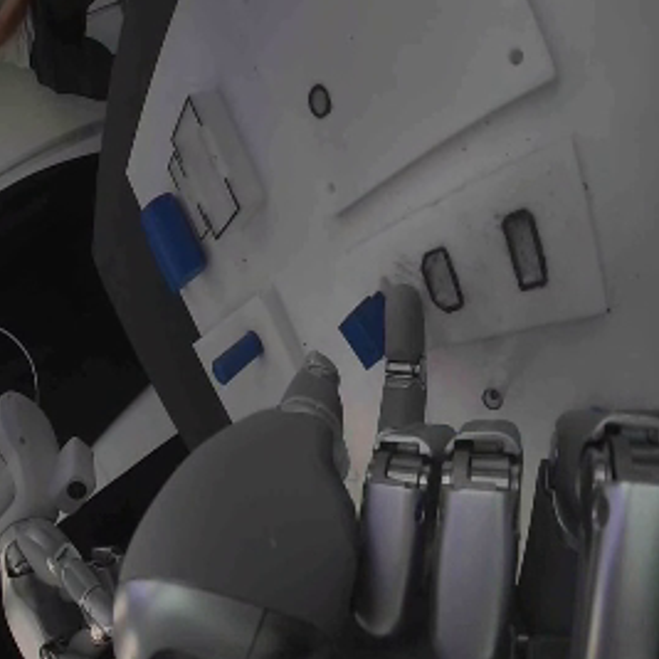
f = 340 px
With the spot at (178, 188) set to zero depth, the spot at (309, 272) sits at -37 millimeters.
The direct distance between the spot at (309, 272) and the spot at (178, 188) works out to 123 millimeters.
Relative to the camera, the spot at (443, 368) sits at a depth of 161 millimeters.
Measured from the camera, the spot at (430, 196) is 133 millimeters away.
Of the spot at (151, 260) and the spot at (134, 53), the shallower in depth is the spot at (134, 53).
